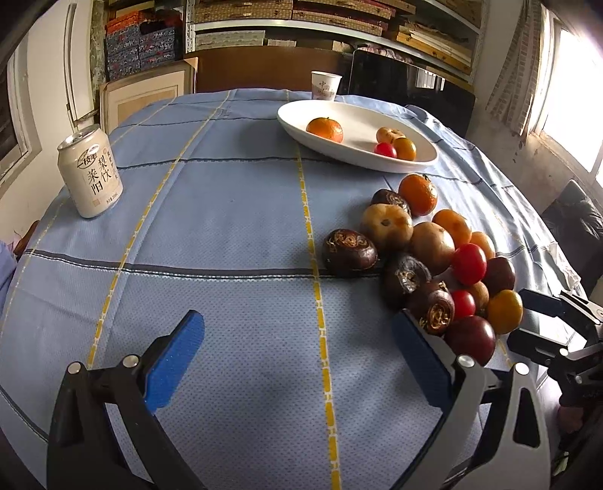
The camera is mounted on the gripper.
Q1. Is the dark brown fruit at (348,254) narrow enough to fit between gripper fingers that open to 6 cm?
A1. yes

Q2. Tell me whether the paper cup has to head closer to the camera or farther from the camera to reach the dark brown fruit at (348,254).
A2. closer

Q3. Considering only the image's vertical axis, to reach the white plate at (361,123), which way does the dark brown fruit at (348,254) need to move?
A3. up

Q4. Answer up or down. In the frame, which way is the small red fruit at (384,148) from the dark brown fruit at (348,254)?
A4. up

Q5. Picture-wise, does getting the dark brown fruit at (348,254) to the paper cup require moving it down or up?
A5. up

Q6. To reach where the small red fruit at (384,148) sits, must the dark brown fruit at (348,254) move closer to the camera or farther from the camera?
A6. farther

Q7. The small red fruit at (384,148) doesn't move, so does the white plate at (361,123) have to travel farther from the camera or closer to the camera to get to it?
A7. closer

